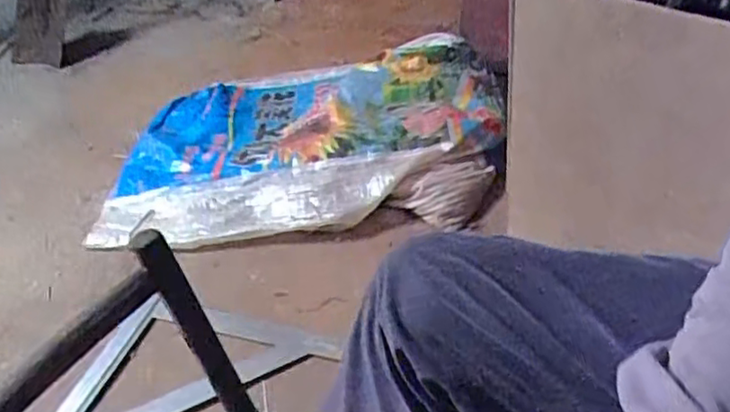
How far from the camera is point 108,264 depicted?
49.83 inches

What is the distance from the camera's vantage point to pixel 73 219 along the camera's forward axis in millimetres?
1386

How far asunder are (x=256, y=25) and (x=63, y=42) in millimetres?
601

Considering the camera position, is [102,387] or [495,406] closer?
[495,406]

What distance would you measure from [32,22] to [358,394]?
1756mm

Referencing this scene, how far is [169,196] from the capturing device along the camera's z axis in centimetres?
131.2

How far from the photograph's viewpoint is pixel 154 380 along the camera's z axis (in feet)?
3.48

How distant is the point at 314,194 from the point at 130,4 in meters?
1.11

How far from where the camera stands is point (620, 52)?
98.1cm

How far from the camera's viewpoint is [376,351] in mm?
554

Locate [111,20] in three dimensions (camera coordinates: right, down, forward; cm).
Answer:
(-78.5, -57.5, 202.7)

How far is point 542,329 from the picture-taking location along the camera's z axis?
476 millimetres

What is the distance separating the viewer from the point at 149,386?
1053 millimetres

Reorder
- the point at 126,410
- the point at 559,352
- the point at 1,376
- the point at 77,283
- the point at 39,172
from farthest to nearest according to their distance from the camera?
the point at 39,172, the point at 77,283, the point at 1,376, the point at 126,410, the point at 559,352

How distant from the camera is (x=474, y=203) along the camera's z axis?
1234 millimetres

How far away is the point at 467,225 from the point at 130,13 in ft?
4.42

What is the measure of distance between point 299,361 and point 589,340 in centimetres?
63.8

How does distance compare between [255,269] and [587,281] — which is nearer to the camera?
[587,281]

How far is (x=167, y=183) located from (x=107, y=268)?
0.21 m

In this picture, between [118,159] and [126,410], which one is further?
[118,159]

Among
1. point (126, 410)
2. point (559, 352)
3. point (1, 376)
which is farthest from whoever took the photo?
point (1, 376)

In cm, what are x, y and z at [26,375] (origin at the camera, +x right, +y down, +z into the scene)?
(-31.7, 15.9, 61.3)

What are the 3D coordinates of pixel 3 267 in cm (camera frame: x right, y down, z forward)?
(-68.0, 11.6, 122.8)
